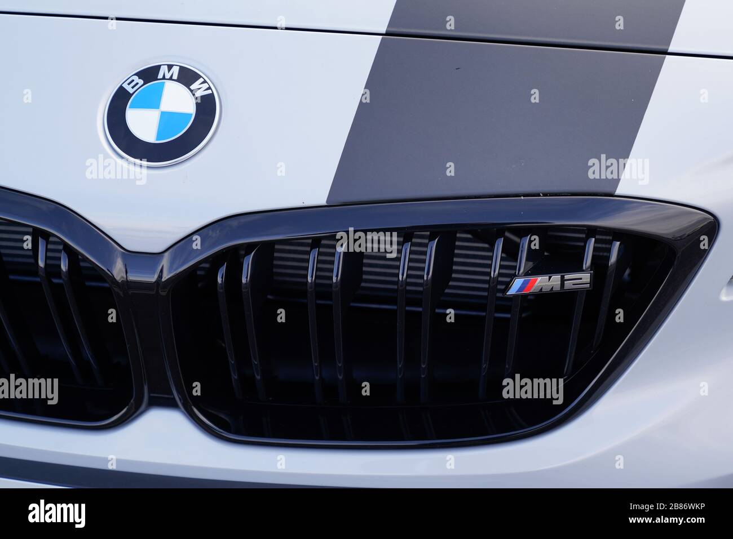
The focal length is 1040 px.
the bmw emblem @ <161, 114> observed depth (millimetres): 731
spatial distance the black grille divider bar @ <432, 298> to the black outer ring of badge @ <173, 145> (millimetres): 207
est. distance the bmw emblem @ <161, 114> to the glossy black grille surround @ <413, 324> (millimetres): 237
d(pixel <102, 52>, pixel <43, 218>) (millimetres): 132
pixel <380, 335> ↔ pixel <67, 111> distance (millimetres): 274
